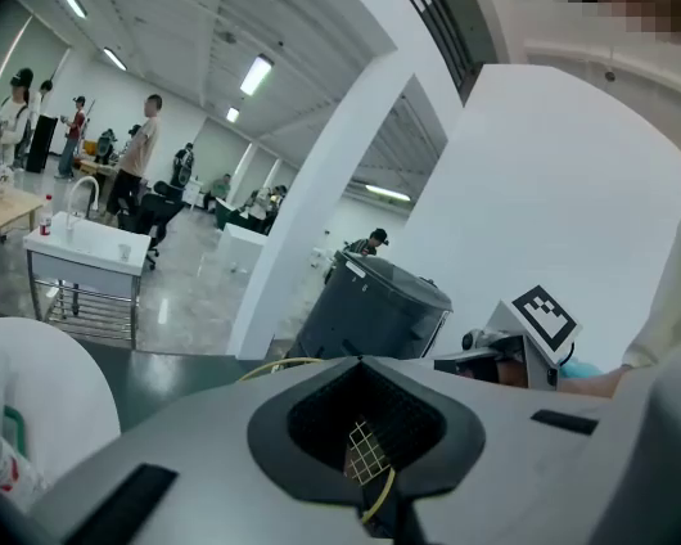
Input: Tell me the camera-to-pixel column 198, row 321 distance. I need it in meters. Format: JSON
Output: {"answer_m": 1.48}
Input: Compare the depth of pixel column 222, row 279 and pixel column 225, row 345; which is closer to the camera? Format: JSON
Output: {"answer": "pixel column 225, row 345"}
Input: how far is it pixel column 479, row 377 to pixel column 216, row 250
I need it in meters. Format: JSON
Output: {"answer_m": 3.10}
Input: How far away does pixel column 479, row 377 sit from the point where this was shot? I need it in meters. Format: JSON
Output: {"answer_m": 0.11}
